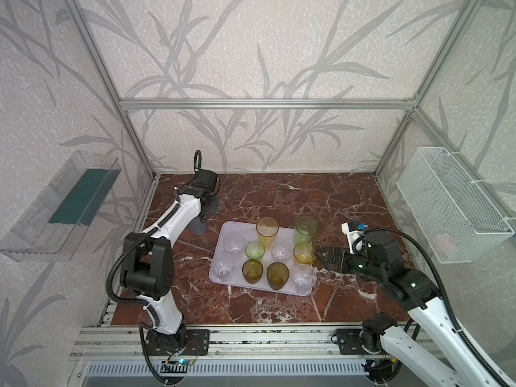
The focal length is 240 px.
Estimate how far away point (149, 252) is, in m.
0.52
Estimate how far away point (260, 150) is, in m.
1.19
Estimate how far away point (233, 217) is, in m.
1.06
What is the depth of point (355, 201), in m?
1.14
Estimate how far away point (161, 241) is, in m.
0.48
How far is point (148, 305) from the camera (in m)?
0.52
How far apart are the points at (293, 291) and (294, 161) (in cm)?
65.1
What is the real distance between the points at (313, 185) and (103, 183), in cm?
89.4
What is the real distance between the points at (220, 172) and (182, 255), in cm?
49.2
